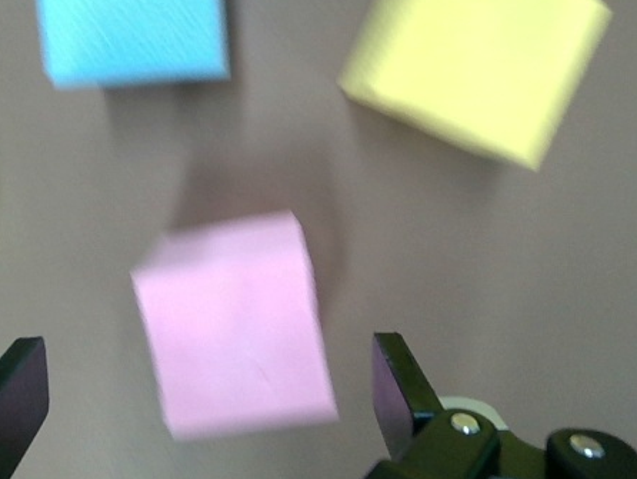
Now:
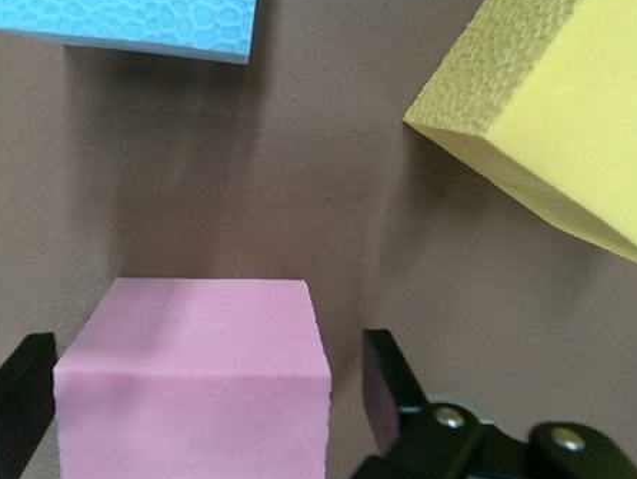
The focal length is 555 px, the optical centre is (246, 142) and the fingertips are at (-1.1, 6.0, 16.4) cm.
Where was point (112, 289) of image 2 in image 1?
[162, 240]
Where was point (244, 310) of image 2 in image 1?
[252, 233]
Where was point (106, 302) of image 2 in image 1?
[160, 247]
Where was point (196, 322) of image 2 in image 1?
[221, 246]
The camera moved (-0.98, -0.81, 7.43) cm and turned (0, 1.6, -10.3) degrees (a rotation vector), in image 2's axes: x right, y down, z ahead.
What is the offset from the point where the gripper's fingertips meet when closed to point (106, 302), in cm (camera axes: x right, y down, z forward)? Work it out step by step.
Same point in image 1: (160, 247)
Lens distortion: small
Without the rotation = (160, 247) rotated by (0, -1.6, 10.3) degrees = (127, 229)
Shift in y = 229 − 302 = -73 px
Pixels from centre = 229 − 142 = 87 px
Depth = (focal length × move down − pixels from centre × move ahead) / shift = (555 × (-0.81) − 87 × 7.43) / (-73) = (-449.55 − 646.41) / (-73) = -1095.96 / (-73) = 15.0 cm
Right of the camera = (x − centre x) × depth / focal length = (106 − 246) × 15.0 / 555 = -3.8 cm
Down from the camera = (y − centre y) × depth / focal length = (302 − 142) × 15.0 / 555 = 4.3 cm
From the fingertips = (right, down, depth) − fingertips = (-3.8, 4.3, 15.0) − (-1.1, 6.0, 16.4) = (-2.7, -1.7, -1.4) cm
Between the fingers? maybe
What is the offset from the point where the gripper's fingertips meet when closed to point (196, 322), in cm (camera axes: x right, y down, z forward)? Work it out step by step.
Same point in image 1: (221, 246)
Lens distortion: small
Without the rotation = (221, 246) rotated by (0, -1.6, 10.3) degrees = (187, 239)
Shift in y = 239 − 322 = -83 px
Pixels from centre = 239 − 142 = 97 px
Depth = (focal length × move down − pixels from centre × move ahead) / shift = (555 × (-0.81) − 97 × 7.43) / (-83) = (-449.55 − 720.71) / (-83) = -1170.26 / (-83) = 14.1 cm
Right of the camera = (x − centre x) × depth / focal length = (196 − 246) × 14.1 / 555 = -1.3 cm
Down from the camera = (y − centre y) × depth / focal length = (322 − 142) × 14.1 / 555 = 4.6 cm
From the fingertips = (right, down, depth) − fingertips = (-1.3, 4.6, 14.1) − (-1.1, 6.0, 16.4) = (-0.2, -1.4, -2.3) cm
Between the fingers? maybe
